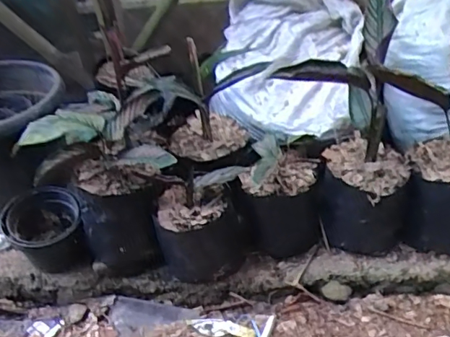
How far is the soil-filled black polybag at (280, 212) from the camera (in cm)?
98.2
